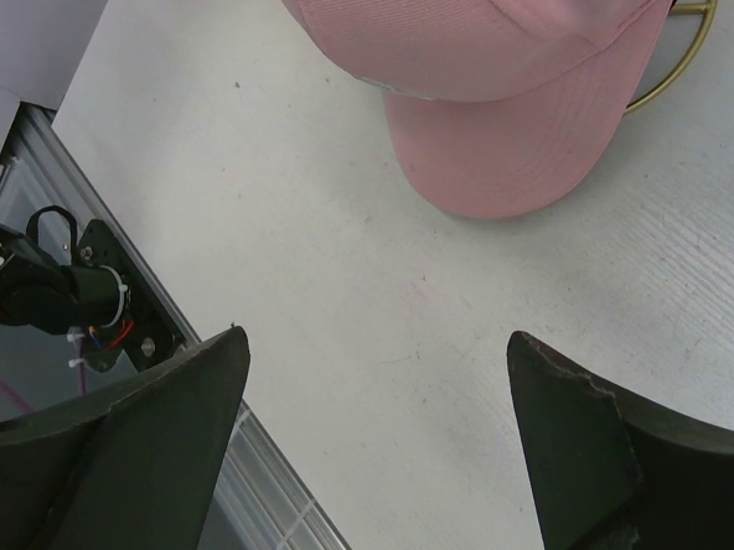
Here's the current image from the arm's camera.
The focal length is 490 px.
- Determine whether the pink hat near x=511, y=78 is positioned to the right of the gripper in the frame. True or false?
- true
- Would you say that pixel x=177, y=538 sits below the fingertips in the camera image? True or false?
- true
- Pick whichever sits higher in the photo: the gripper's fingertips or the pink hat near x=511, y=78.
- the pink hat near x=511, y=78
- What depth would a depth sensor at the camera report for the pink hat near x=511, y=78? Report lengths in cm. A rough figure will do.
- around 18 cm
